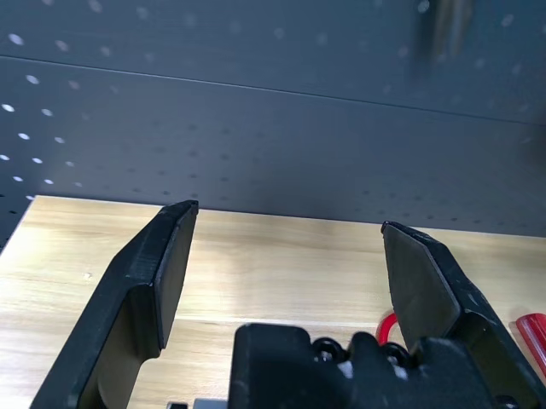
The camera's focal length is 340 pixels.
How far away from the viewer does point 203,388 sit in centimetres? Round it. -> 20 cm
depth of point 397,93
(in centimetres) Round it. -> 20 cm
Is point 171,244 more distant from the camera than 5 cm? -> yes
